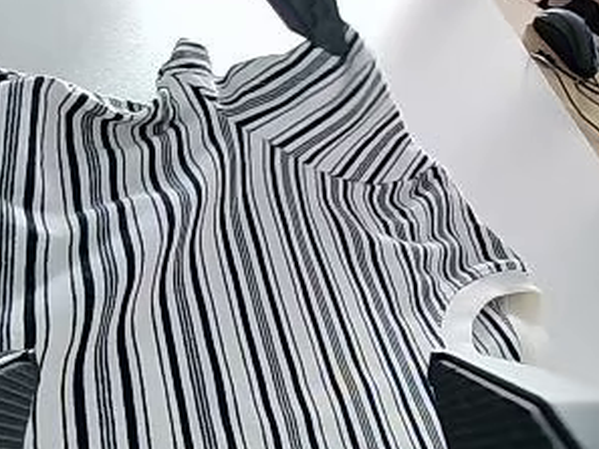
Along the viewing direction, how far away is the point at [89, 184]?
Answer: ~0.253 m
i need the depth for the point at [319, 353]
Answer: ~0.256 m
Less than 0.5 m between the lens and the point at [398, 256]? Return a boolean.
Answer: true
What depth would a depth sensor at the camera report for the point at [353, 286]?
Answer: ~0.300 m
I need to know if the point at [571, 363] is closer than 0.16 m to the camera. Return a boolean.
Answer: false
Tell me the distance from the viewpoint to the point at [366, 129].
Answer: ~0.366 m
